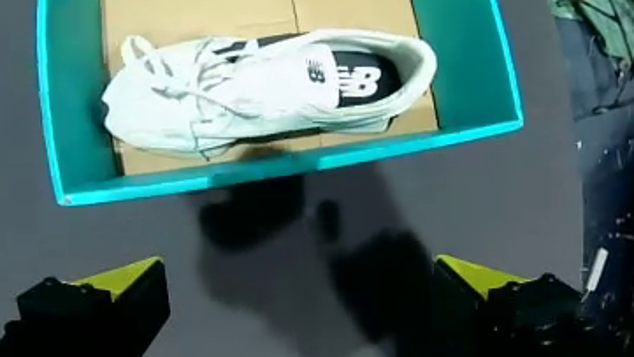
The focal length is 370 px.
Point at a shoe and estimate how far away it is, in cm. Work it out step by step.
Pixel: (188, 99)
Edge pixels: (267, 39), (271, 138)
Size in pixels = √((271 − 267)² + (138 − 39)²) = 99 px
True size ≈ 7.9 cm
Depth = focal length × true size / size in pixels = 370 × 7.9 / 99 = 29.5 cm
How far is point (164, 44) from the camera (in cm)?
36.0
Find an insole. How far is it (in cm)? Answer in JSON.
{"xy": [367, 76], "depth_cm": 34.5}
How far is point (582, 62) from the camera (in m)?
1.436
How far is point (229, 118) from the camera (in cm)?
28.5
